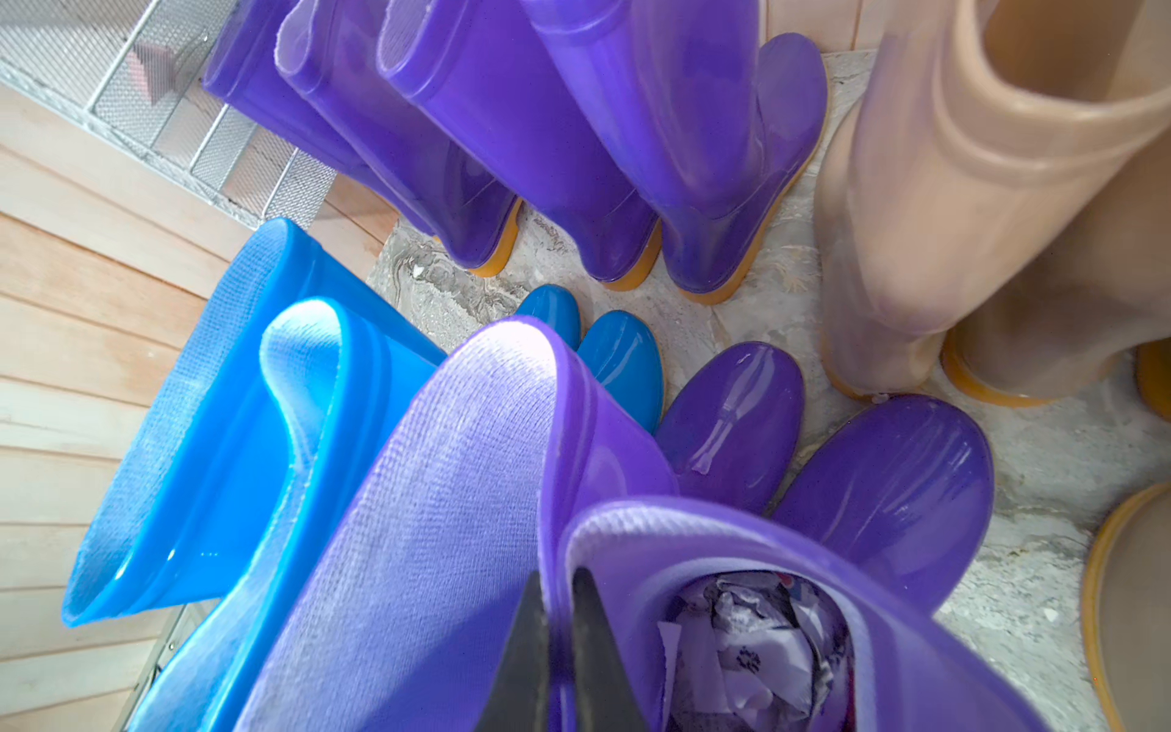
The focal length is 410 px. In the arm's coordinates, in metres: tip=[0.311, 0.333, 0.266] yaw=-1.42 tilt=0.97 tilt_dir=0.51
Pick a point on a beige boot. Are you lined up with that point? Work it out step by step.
Beige boot: at (998, 120)
Where the gripper would land if lowered straight down: (564, 594)
Gap right in the picture ≈ 0.103 m
Gap up in the picture ≈ 0.085 m
Picture right, in the arm's axes = (cos(yaw), sin(yaw)) = (cos(-1.42), sin(-1.42)) = (0.150, -0.989)
Picture up, in the arm's axes = (-sin(yaw), cos(yaw)) = (0.989, 0.150)
Move = gap right * picture right + gap up * picture up = 0.103 * (0.150, -0.989) + 0.085 * (0.989, 0.150) = (0.100, -0.089) m
New position = tip + move = (0.311, 0.333) + (0.100, -0.089) = (0.411, 0.244) m
Length of the move = sqrt(0.100^2 + (-0.089)^2) = 0.134 m
Lined up (within 0.02 m)? 0.134 >= 0.02, so no
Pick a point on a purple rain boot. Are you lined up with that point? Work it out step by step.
Purple rain boot: at (705, 110)
Where the gripper would land if lowered straight down: (564, 594)
Gap right in the picture ≈ 0.048 m
Gap up in the picture ≈ 0.208 m
Picture right, in the arm's axes = (cos(yaw), sin(yaw)) = (cos(-1.42), sin(-1.42)) = (0.150, -0.989)
Picture up, in the arm's axes = (-sin(yaw), cos(yaw)) = (0.989, 0.150)
Move = gap right * picture right + gap up * picture up = 0.048 * (0.150, -0.989) + 0.208 * (0.989, 0.150) = (0.213, -0.016) m
New position = tip + move = (0.311, 0.333) + (0.213, -0.016) = (0.524, 0.317) m
Length of the move = sqrt(0.213^2 + (-0.016)^2) = 0.214 m
Lined up (within 0.02 m)? 0.214 >= 0.02, so no
